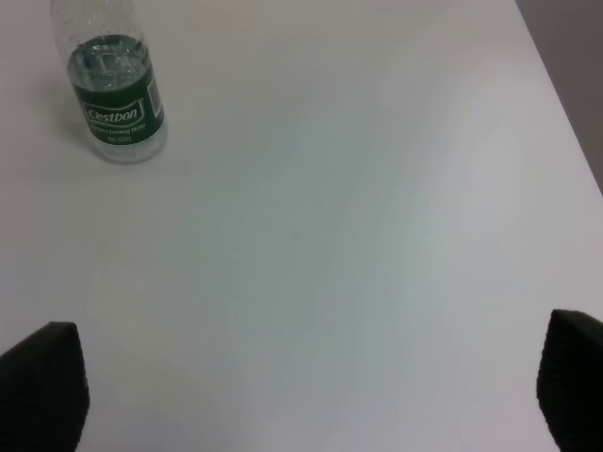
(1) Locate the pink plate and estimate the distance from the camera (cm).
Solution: Not in view.
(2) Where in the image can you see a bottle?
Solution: <114, 93>
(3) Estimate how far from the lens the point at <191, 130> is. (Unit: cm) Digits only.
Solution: 46.6
